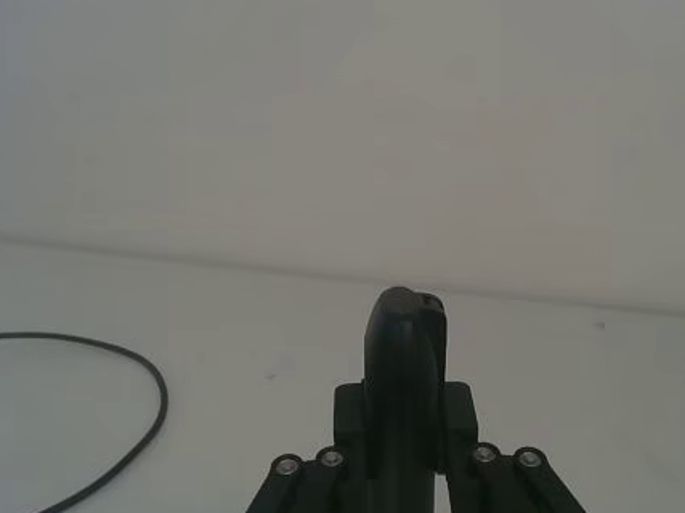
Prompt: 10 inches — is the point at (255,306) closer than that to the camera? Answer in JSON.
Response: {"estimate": false}

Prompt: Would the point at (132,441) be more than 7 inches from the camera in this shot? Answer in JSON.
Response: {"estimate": true}

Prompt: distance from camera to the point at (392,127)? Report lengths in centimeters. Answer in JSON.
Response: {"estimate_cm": 51.0}

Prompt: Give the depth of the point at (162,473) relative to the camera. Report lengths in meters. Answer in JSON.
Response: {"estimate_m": 0.336}

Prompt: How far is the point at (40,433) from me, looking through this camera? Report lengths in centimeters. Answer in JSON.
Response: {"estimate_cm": 36.3}

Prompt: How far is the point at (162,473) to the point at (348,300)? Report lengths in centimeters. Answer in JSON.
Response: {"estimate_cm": 21.7}

